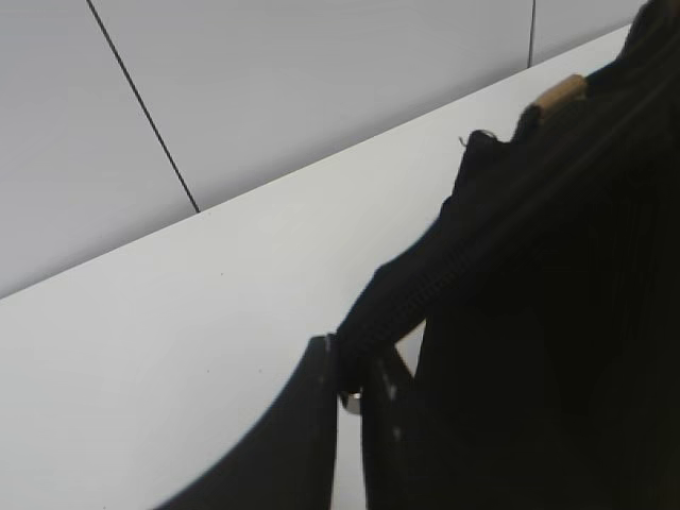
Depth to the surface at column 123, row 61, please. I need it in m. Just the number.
0.348
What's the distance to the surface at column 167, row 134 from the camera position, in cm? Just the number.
39.1
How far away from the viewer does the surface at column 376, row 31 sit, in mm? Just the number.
421
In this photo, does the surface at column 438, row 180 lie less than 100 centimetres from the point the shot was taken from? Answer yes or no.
yes
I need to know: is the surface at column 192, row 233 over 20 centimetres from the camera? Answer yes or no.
yes
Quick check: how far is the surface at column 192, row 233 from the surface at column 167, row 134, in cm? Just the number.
7.6
